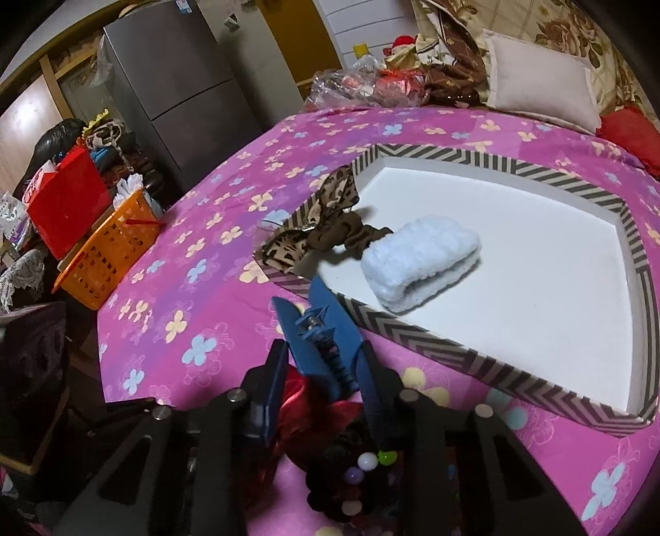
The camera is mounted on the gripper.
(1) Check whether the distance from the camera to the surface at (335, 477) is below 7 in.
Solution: yes
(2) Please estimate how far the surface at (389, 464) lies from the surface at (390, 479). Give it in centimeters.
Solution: Looks like 0.9 cm.
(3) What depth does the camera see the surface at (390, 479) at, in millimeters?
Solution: Depth: 90 mm.
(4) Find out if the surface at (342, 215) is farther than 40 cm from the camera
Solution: no
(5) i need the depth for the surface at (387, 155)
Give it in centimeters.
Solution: Close to 29.6 cm.
